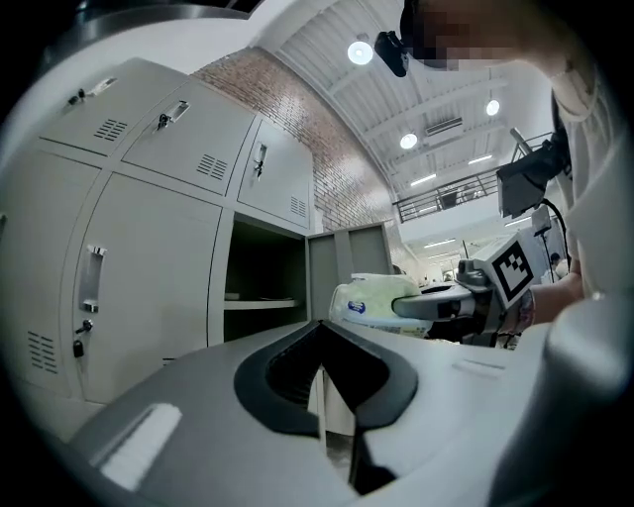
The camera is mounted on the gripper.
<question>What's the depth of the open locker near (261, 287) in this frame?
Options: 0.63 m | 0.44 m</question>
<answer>0.63 m</answer>
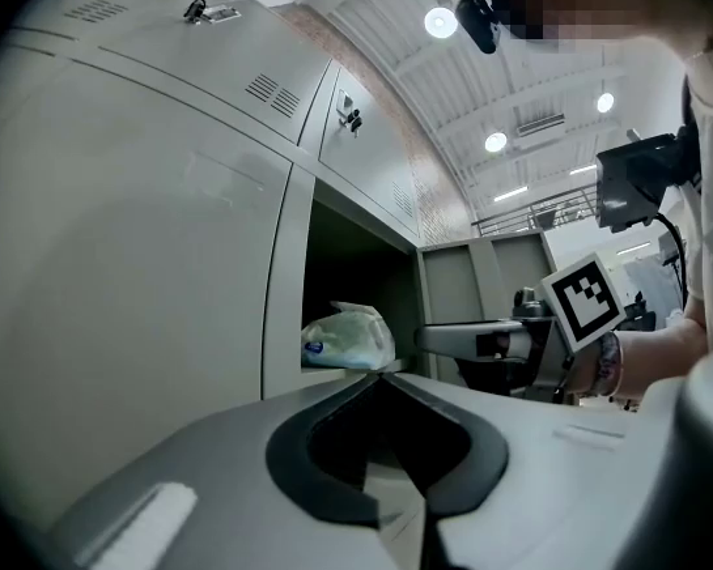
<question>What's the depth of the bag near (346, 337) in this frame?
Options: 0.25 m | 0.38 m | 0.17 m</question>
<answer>0.25 m</answer>
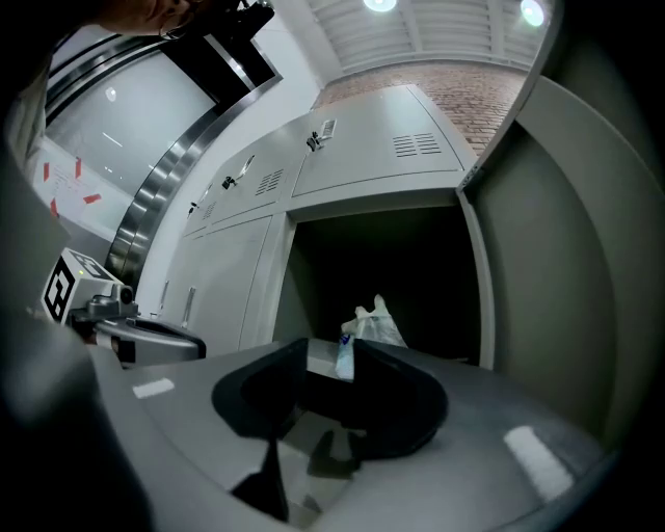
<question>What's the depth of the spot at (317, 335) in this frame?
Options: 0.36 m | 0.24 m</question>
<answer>0.36 m</answer>
